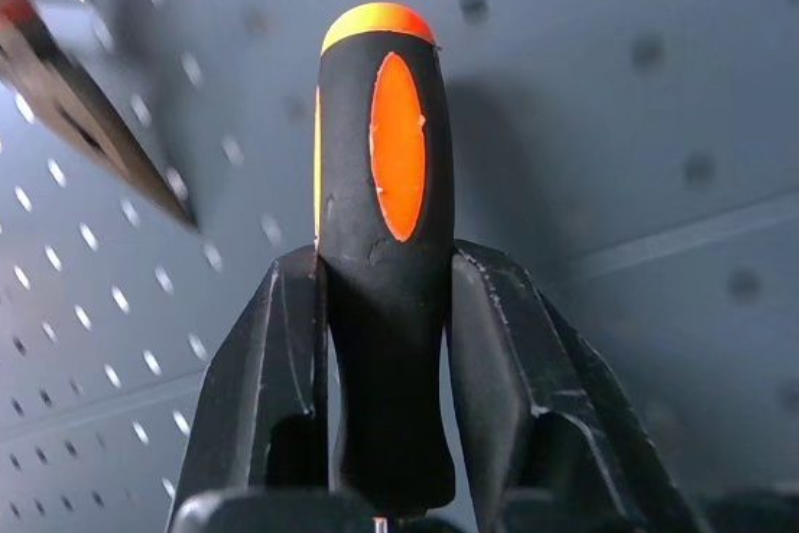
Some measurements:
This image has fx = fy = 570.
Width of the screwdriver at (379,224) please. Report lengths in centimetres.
2.1cm
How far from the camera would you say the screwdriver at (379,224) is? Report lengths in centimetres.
8.7cm
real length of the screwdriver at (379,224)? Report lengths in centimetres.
8.0cm
